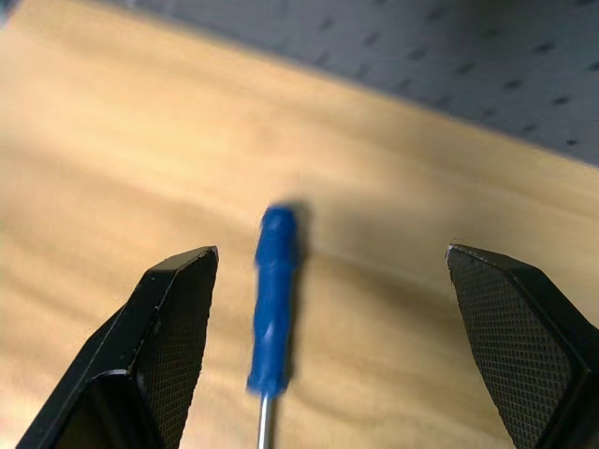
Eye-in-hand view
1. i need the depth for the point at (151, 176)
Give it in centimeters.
~21.6 centimeters
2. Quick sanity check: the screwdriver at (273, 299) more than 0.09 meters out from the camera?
yes
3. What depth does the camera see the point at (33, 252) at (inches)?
~7.9 inches
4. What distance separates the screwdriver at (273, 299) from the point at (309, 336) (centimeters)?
~2.8 centimeters
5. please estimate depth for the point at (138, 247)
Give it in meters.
~0.201 meters
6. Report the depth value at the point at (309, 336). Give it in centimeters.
~18.7 centimeters
